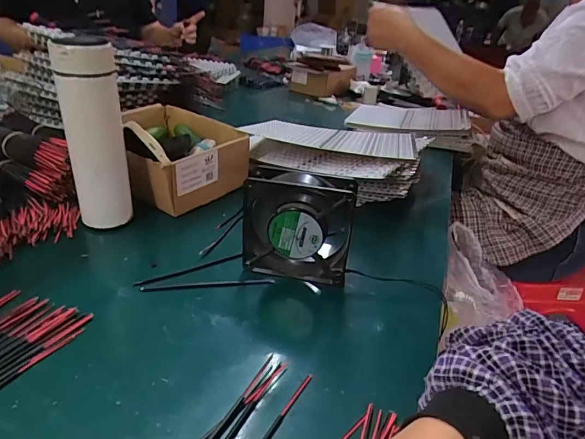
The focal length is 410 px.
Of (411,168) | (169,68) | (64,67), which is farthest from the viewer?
(169,68)

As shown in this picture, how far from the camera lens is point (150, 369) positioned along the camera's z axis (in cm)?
35.3

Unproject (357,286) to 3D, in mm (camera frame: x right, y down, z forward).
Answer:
(74, 77, 475)

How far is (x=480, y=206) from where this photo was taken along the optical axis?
933 millimetres

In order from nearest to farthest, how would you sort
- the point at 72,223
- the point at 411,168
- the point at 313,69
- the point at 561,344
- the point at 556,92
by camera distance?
the point at 561,344 < the point at 72,223 < the point at 411,168 < the point at 556,92 < the point at 313,69

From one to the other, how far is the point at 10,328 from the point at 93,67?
0.271m

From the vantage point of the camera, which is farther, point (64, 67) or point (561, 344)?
point (64, 67)

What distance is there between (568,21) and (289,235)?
0.694 meters

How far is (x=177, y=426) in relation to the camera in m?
0.309

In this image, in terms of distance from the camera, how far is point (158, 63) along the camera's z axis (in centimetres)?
91.2

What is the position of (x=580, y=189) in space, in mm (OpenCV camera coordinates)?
(590, -61, 845)

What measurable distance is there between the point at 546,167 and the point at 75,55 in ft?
2.904

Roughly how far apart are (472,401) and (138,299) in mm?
325

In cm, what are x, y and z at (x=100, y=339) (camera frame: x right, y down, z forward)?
(-17.5, 10.9, 37.6)

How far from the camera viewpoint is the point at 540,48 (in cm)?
74.1

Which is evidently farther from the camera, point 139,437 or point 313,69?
point 313,69

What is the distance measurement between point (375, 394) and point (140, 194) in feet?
1.391

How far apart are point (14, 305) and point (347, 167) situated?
0.458m

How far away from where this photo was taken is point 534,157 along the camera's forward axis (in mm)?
887

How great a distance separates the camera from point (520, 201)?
0.903 meters

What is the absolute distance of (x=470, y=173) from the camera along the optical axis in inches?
45.56

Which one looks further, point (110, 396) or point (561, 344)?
point (110, 396)

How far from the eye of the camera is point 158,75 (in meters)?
0.902
